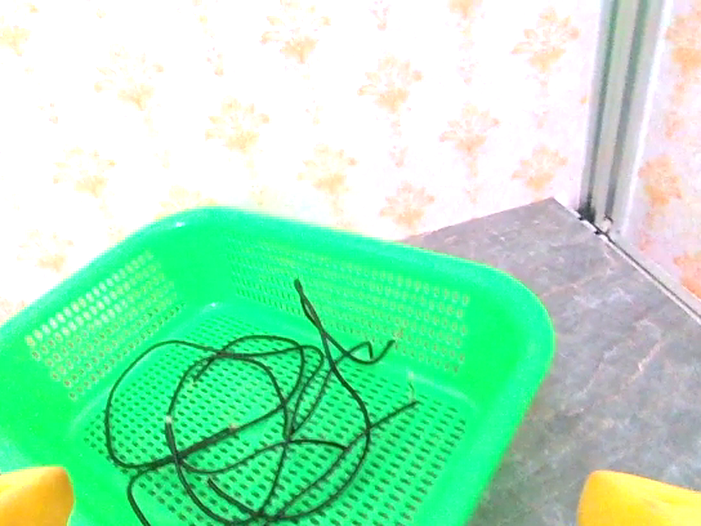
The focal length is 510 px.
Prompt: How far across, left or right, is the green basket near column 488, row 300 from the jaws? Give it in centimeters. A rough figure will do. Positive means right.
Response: +10

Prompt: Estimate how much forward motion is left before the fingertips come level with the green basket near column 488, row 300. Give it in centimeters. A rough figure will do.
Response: 22

